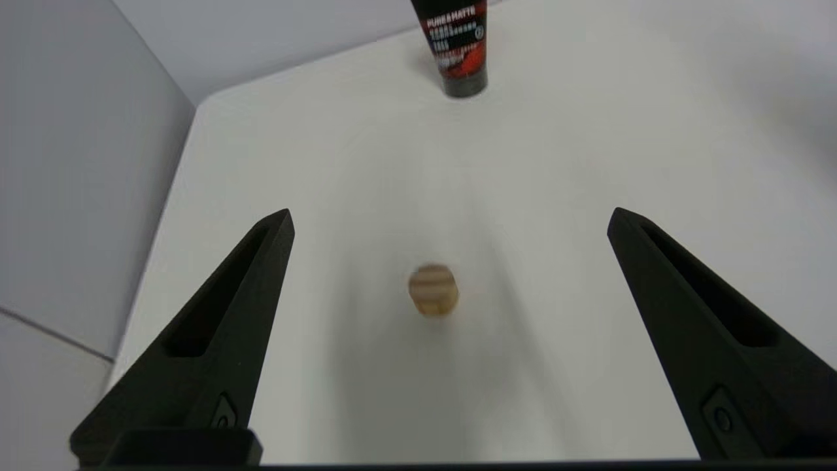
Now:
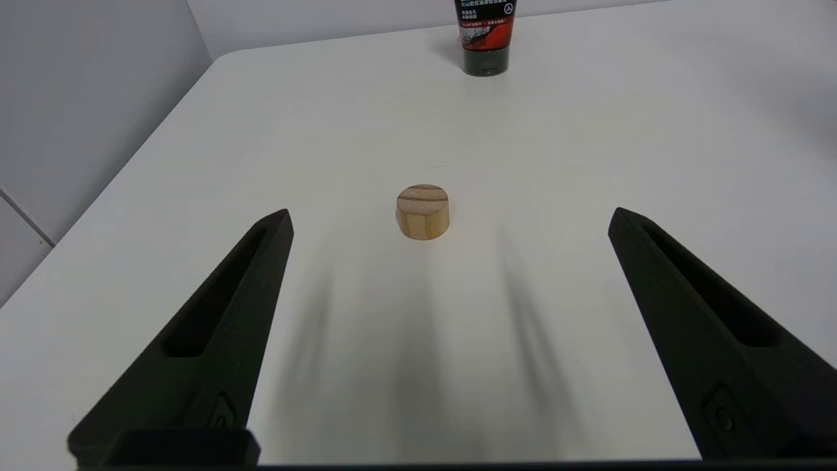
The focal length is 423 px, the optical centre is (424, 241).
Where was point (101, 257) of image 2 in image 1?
hidden
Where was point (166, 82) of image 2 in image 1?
[158, 150]
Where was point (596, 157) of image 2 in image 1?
[585, 193]
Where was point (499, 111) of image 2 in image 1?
[486, 143]
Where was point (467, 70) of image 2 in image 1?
[447, 93]
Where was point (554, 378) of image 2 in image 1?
[567, 453]
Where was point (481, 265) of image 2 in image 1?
[492, 339]
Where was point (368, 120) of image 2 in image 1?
[361, 171]
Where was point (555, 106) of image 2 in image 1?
[540, 130]
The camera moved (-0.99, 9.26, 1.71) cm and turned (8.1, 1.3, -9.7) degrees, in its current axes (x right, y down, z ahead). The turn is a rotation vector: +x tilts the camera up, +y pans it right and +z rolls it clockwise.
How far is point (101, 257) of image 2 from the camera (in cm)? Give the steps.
Match in image 1: hidden, so can't triangulate
Depth ≈ 28.2 cm
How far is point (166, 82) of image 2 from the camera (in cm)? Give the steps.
Match in image 1: (158, 150)
Lens distortion: small
Corrected for the turn = (158, 150) rotated by (-8.1, -1.3, 9.7) degrees = (166, 167)
Shift in y = 167 − 82 = 85 px
Pixels from centre = 167 − 241 = -74 px
Depth = (focal length × move down − pixels from centre × move ahead) / shift = (423 × 9.26 − (-74) × 1.71) / 85 = (3916.98 − (-126.54)) / 85 = 4043.52 / 85 = 47.6 cm
